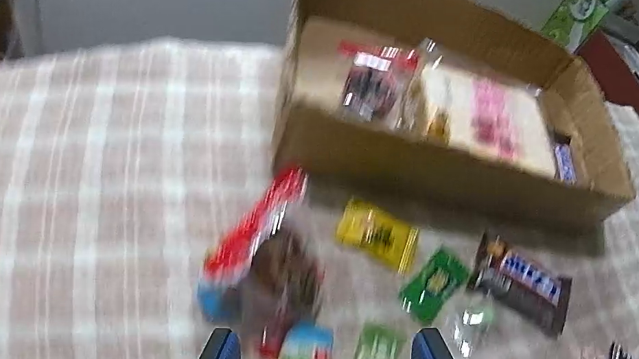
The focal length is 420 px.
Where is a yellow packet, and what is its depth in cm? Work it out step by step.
Pixel: (366, 226)
Edges: (342, 216), (414, 253)
Size in pixels = sqrt((414 - 342)^2 + (253 - 216)^2) = 81 px
Physical size: about 4.8 cm
Depth = focal length * physical size / size in pixels = 420 * 4.8 / 81 = 24.9 cm
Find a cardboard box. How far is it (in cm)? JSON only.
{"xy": [351, 0], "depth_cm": 30.0}
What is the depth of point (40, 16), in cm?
55.0
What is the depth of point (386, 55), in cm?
26.4
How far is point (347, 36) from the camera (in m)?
0.31
